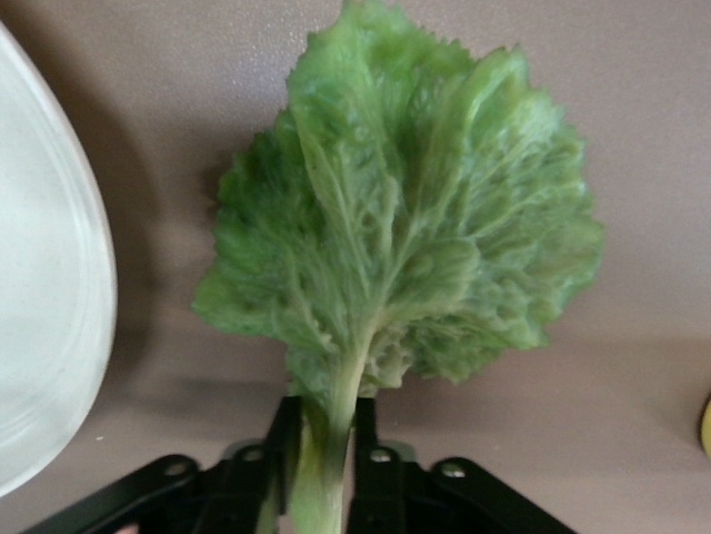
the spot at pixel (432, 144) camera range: 0.12 m
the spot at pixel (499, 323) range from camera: 0.13 m
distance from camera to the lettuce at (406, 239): 0.12 m
